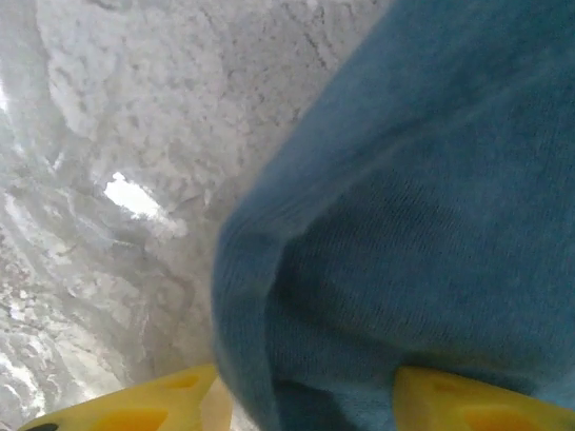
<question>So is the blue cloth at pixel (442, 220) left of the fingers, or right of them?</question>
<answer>right</answer>
